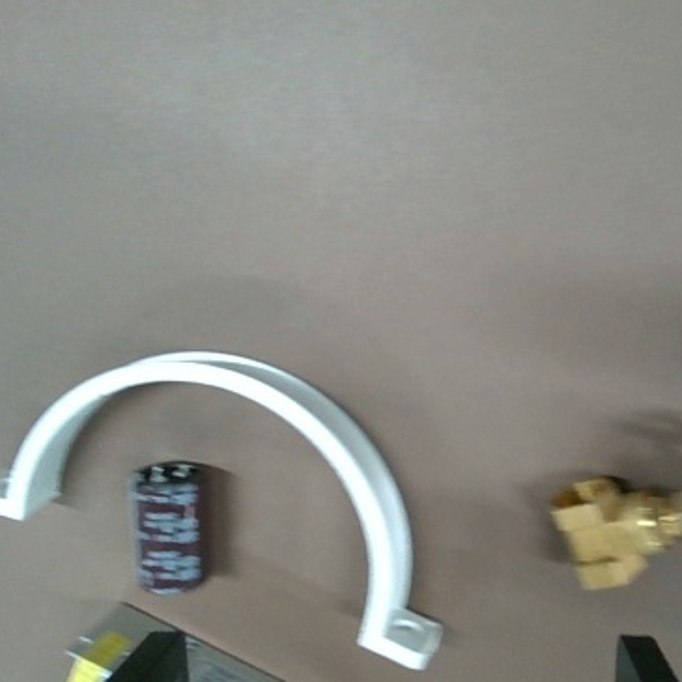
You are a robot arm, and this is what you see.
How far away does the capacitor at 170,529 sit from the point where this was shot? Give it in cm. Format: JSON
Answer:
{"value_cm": 28.0}
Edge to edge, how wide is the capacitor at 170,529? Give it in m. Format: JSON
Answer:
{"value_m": 0.027}
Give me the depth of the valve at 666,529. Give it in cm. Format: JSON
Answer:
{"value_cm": 25.2}
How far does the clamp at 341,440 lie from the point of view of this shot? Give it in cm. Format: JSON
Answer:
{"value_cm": 26.5}
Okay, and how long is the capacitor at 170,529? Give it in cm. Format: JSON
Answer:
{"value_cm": 5.1}
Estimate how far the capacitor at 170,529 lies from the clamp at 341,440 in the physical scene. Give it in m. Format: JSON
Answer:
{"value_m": 0.078}
